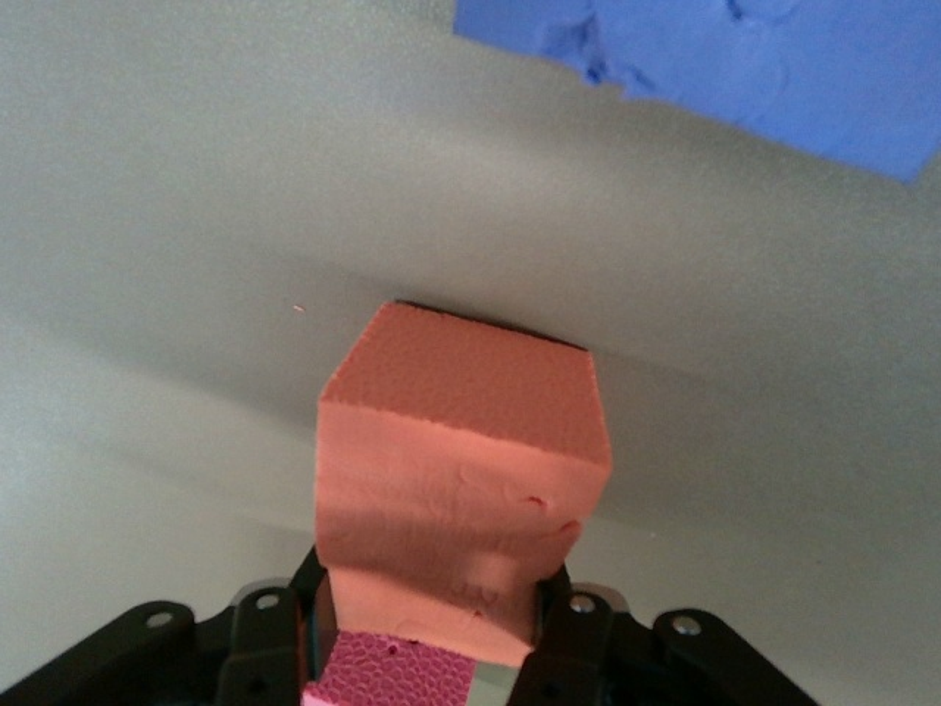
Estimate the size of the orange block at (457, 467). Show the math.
Physical size ≈ 7.9 cm
Endpoints: (416, 639), (491, 327)
Apparent size = √((491 - 416)² + (639 - 327)²) = 321 px
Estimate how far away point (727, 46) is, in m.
0.066
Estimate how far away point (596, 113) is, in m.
0.126
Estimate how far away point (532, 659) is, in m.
0.091
